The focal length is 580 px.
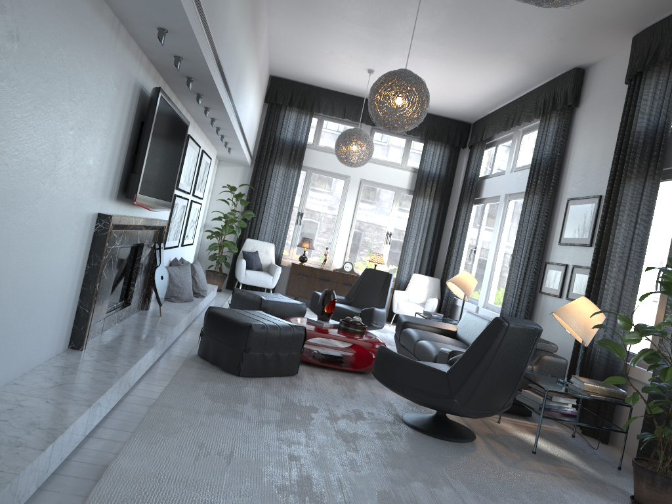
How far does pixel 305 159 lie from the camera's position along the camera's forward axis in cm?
896

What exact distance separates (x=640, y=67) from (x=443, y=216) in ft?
15.1

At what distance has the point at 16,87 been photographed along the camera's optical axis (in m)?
2.01

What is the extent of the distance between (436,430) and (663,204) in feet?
8.17

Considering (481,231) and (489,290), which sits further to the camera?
(481,231)

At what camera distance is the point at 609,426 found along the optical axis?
372cm

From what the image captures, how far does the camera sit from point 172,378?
11.8 feet

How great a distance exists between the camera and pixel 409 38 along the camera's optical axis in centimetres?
615

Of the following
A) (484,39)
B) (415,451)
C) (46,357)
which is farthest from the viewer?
(484,39)

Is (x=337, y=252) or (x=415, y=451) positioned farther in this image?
(x=337, y=252)

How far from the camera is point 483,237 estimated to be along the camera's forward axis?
26.4 ft

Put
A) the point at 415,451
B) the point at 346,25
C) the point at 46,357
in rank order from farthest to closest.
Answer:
the point at 346,25 > the point at 415,451 > the point at 46,357

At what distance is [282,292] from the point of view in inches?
351

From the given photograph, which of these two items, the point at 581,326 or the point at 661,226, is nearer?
the point at 581,326

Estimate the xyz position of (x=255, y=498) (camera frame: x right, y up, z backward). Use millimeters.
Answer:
(-308, -1033, -2228)

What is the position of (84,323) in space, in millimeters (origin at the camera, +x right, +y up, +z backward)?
(-1386, -522, -3210)

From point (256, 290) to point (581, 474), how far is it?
5976 mm

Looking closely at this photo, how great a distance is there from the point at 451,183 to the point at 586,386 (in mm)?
5653

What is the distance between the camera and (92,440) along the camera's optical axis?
8.06 ft

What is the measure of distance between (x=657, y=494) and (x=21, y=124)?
338cm

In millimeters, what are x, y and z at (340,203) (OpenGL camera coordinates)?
(66, 396, -9014)

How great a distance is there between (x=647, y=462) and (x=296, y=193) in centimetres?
649

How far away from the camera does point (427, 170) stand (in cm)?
905
